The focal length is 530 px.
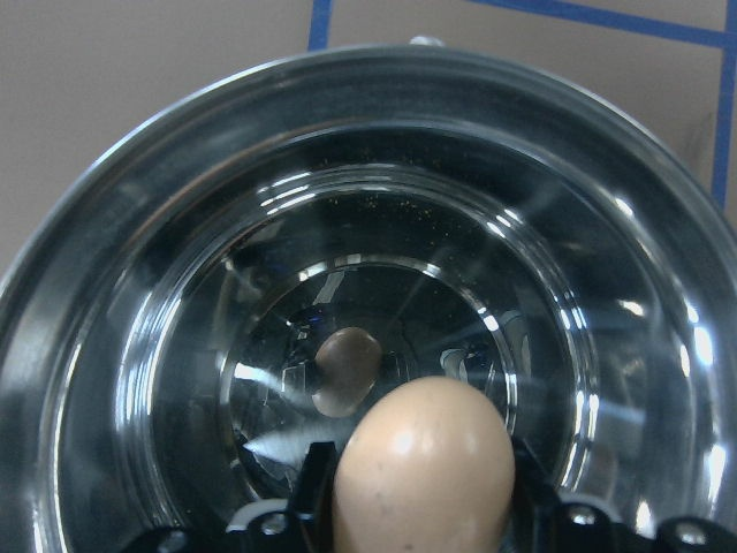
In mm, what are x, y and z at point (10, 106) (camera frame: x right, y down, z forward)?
(-176, -82, 257)

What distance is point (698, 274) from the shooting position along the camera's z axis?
17.1 centimetres

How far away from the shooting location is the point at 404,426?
0.134 m

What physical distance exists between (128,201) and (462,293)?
0.495 ft

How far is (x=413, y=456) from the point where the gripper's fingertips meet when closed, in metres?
0.035

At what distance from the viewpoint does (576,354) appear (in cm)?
22.8

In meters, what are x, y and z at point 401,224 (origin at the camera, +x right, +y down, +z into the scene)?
(0.012, -0.022, 0.229)

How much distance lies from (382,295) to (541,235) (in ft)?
0.252

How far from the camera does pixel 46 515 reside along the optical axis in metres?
0.153

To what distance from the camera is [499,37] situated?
296 mm

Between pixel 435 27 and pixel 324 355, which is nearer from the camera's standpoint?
pixel 324 355

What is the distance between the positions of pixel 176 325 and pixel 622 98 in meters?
0.270

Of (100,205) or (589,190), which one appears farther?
(589,190)

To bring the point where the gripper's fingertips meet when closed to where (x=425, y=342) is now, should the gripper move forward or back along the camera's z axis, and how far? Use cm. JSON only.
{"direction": "forward", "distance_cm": 9.2}

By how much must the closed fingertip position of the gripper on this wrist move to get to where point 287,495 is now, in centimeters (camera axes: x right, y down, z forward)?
(-5.0, 3.9, 7.4)

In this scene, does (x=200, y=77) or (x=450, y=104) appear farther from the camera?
(x=200, y=77)

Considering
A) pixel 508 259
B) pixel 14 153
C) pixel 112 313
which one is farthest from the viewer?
pixel 14 153

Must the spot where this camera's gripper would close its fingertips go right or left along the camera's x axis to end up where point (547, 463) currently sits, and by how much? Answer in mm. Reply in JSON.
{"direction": "right", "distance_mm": 64}

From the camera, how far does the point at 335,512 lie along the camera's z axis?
0.438ft

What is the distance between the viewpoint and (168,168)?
0.511ft

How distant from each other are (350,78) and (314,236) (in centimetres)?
8.2

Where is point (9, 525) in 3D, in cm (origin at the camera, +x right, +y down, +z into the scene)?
(-10.0, 6.9, 14.5)

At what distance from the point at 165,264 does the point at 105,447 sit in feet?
0.209

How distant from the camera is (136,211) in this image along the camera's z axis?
0.518ft

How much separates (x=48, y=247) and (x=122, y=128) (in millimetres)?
143

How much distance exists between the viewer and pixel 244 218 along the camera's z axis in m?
0.198

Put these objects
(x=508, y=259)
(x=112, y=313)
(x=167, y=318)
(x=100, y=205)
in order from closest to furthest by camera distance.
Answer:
(x=100, y=205)
(x=112, y=313)
(x=167, y=318)
(x=508, y=259)
